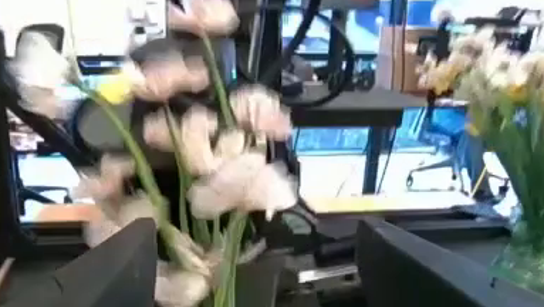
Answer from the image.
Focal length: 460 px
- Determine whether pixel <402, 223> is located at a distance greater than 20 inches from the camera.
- yes
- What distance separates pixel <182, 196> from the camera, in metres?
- approx. 0.203 metres
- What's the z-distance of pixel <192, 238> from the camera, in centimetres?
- approx. 20.8 centimetres
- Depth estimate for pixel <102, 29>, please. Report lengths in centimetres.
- approx. 291.8 centimetres
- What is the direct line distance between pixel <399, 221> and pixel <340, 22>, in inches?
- approx. 34.2 inches
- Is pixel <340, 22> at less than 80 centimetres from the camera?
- no
